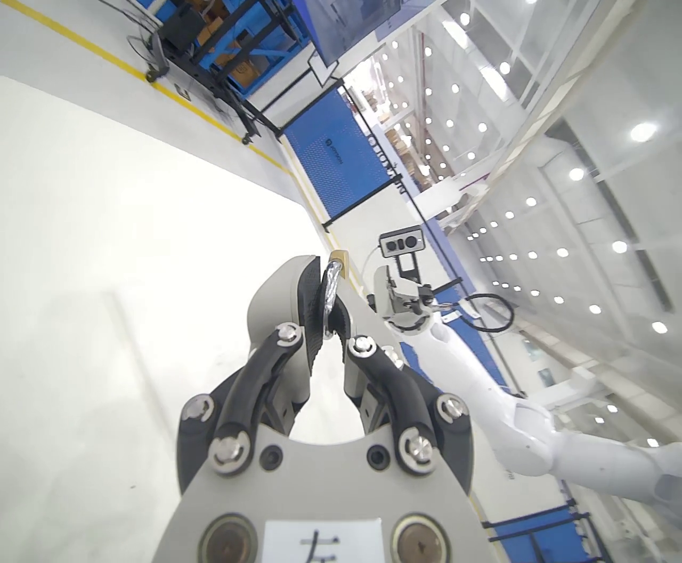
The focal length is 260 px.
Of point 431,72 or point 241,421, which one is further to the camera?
point 431,72

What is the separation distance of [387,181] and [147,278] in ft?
10.449

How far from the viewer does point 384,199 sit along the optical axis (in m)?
3.175

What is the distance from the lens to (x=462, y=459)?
6.2 cm

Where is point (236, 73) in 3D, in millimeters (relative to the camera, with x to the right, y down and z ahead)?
(-899, -1964, 2303)

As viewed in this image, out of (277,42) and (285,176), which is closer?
(277,42)

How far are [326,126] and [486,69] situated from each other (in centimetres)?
293.3

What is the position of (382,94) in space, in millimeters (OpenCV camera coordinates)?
(1068, -3994, 5287)

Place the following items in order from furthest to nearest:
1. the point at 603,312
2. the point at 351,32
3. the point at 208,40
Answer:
the point at 603,312 > the point at 351,32 > the point at 208,40

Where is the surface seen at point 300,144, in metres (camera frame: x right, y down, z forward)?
(-0.419, -1.805, 3.322)

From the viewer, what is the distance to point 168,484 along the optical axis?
0.186m

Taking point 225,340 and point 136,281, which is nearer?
point 136,281

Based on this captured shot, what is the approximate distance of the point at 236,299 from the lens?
0.345 meters

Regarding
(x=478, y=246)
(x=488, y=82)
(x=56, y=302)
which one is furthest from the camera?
(x=478, y=246)

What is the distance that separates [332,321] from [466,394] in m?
0.411

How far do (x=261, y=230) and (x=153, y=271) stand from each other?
255 mm

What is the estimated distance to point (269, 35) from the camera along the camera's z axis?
2.070m

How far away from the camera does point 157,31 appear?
1.553 m

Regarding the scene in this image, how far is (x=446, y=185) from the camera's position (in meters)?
4.932

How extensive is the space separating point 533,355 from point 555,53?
4963 mm

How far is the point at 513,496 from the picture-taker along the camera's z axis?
298.1cm

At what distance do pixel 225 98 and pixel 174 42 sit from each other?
1.761 ft

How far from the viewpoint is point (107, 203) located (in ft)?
0.795
